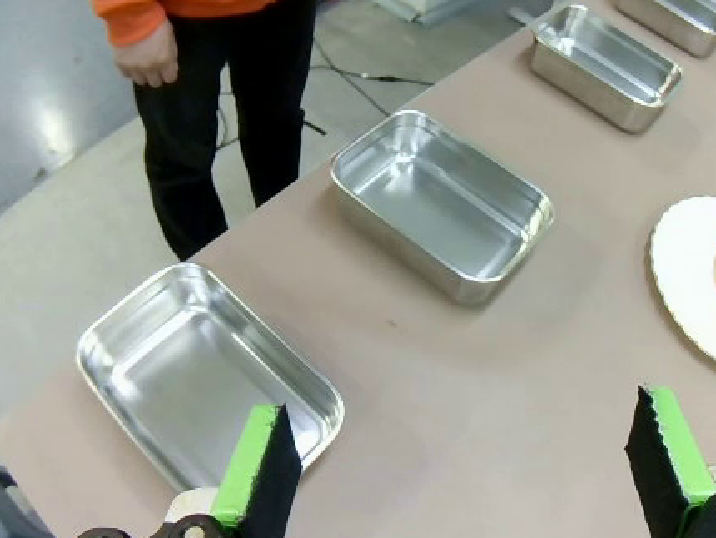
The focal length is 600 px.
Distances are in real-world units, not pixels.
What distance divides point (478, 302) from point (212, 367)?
225 mm

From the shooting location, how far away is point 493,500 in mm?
428

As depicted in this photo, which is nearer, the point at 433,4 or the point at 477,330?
the point at 477,330

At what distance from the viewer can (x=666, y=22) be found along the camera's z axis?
758 mm

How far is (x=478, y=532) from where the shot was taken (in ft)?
1.358

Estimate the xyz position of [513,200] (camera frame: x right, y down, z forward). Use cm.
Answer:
(14.2, -6.3, 54.0)

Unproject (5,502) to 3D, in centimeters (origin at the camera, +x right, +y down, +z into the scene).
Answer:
(-59.3, 38.6, 83.8)

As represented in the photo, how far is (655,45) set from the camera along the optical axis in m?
0.769

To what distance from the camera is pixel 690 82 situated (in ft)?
2.399

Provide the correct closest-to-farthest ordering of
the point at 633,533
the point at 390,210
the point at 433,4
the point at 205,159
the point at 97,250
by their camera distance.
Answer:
1. the point at 633,533
2. the point at 390,210
3. the point at 205,159
4. the point at 97,250
5. the point at 433,4

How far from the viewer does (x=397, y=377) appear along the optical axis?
0.478 m

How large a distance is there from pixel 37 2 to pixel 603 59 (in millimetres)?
2357

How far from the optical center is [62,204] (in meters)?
1.631

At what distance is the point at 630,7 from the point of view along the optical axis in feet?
2.584

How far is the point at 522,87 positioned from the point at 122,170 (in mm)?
1362

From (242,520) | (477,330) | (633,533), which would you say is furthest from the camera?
(477,330)

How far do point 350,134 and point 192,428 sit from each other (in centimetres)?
148.4

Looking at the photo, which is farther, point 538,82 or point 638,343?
point 538,82

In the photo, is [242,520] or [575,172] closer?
[242,520]

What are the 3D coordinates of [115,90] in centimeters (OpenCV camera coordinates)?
(-82.1, -58.5, 185.9)

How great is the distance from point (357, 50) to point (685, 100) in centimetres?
151.3

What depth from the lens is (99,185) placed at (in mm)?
1669

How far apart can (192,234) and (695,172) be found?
1.026 meters
